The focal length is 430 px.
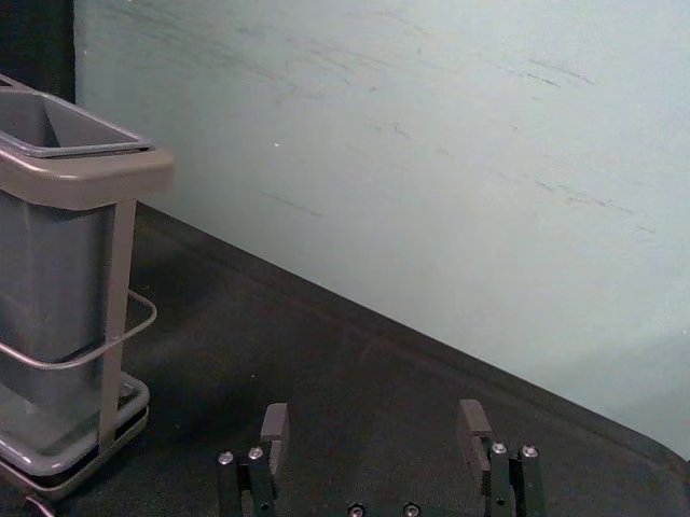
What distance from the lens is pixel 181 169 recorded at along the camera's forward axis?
2.604 feet

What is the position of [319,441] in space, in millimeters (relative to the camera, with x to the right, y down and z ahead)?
(-19, 143, 333)

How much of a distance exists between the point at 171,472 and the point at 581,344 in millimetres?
631

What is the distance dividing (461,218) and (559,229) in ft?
0.46

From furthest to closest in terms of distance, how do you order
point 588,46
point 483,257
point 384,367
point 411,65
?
1. point 483,257
2. point 411,65
3. point 588,46
4. point 384,367

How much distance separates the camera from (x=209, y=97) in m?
0.72

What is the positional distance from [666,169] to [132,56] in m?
0.86

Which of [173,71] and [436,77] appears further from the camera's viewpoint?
[173,71]

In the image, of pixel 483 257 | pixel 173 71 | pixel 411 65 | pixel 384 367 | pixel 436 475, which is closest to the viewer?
pixel 436 475

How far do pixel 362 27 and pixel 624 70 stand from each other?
13.87 inches

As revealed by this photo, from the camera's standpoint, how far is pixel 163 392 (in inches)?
12.49

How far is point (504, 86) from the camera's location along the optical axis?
583 mm

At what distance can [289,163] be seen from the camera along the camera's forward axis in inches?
28.43

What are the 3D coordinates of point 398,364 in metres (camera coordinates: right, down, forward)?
(0.053, 0.102, 0.414)

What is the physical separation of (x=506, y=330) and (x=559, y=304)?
0.09 metres

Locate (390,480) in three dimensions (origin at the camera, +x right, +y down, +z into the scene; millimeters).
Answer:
(36, 172, 328)

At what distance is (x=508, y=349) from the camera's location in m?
0.72

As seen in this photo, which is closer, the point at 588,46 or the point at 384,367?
the point at 384,367

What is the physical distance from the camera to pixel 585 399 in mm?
702

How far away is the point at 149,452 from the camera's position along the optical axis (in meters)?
0.28

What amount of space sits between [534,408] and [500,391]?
3.9 cm

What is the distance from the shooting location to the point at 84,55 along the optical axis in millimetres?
771

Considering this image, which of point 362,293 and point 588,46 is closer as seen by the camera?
point 588,46
